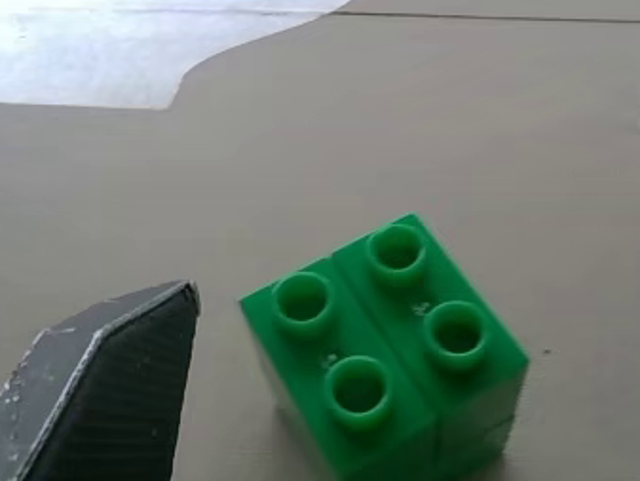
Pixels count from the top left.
Point (16, 386) lies at roughly 70mm from the camera.
Measured from the camera, the farther of the green cube at (384, 369) and point (124, 346) is the green cube at (384, 369).
Between point (331, 4) and point (551, 445), the one more in the foreground is point (551, 445).
The camera's distance to point (38, 426) comes out to 65mm.
